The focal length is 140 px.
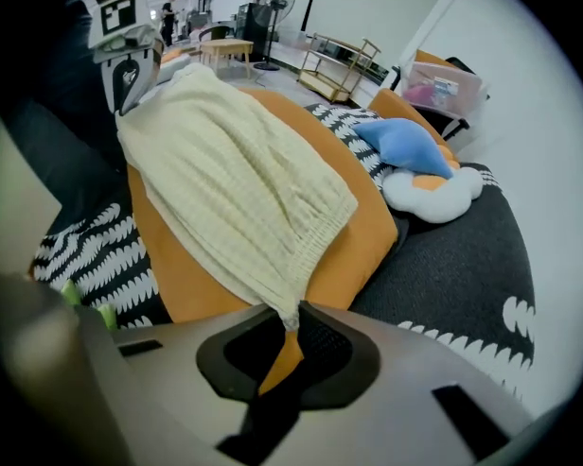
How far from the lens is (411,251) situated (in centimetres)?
25.1

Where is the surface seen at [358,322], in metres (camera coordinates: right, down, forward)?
(0.036, 0.049, 0.066)

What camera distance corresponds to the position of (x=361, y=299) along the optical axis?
0.22m

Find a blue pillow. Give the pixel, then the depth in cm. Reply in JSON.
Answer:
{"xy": [401, 146], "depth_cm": 30.2}

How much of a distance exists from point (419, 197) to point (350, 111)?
0.55m

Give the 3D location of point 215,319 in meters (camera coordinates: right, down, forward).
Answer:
(-0.041, 0.047, 0.065)

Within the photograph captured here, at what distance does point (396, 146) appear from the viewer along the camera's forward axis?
0.31 metres

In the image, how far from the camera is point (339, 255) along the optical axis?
0.17 metres

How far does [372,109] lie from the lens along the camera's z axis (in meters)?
0.59

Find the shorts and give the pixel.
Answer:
(239, 187)

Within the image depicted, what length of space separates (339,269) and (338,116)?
2.021ft

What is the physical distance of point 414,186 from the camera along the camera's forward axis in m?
0.32

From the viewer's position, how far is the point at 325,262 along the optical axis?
15.4cm

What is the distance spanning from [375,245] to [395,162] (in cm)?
28.7

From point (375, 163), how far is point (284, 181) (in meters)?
0.42

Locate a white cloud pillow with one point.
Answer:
(433, 194)

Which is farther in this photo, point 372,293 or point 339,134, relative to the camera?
point 339,134

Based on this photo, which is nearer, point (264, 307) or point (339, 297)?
point (264, 307)

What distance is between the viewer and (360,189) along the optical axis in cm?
21.8

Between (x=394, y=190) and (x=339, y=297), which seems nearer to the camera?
(x=339, y=297)
